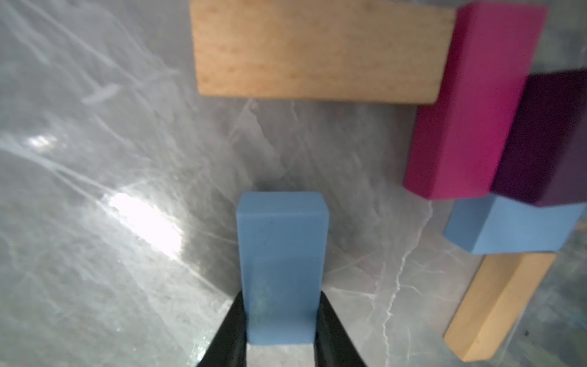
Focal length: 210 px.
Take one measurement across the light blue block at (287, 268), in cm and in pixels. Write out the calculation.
Real size ≈ 2.8 cm
Edge pixels: (241, 268), (323, 268)
Size in the image = 323 - 241 = 82 px
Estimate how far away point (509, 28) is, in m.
0.064
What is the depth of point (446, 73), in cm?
6.9
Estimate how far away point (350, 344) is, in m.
0.064
